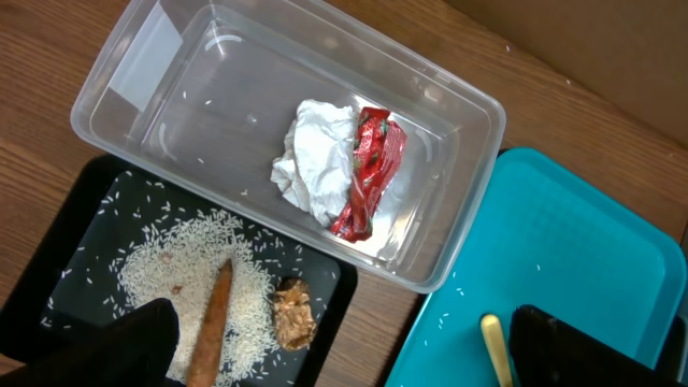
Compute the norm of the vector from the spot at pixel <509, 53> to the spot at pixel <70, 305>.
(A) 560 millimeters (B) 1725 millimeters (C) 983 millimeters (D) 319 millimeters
(A)
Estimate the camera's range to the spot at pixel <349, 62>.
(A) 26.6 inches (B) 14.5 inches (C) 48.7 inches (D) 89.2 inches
(B)
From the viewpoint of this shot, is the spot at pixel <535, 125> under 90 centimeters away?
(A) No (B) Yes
(B)
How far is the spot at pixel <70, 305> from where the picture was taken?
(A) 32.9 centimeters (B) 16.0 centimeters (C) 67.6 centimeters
(A)
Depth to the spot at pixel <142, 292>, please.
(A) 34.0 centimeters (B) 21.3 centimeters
(A)
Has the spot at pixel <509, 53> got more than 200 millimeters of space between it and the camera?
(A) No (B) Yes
(B)
